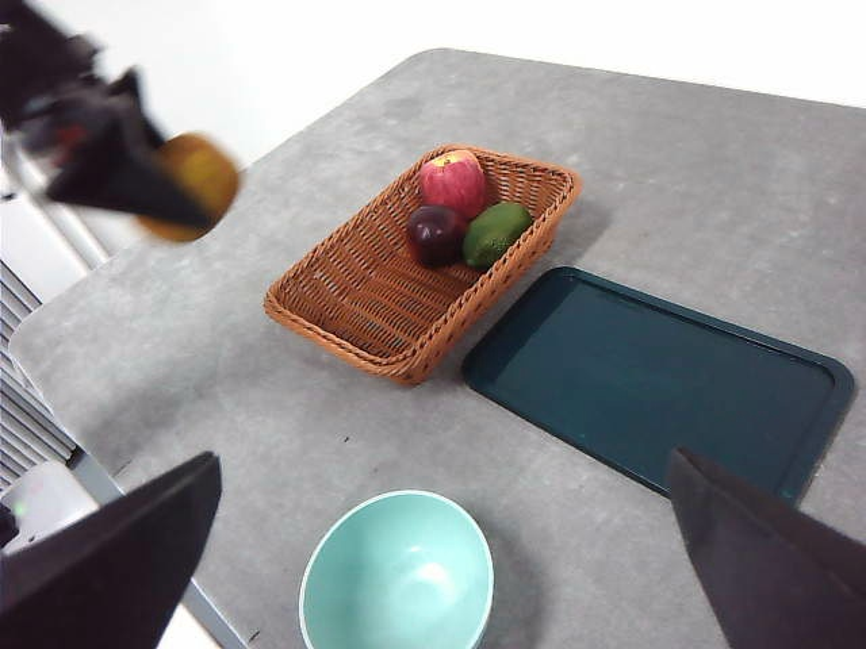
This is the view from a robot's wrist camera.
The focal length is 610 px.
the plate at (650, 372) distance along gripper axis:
0.337 meters.
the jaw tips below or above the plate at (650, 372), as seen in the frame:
Below.
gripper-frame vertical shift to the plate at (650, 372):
0.142 meters down.
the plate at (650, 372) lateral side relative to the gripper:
Right.
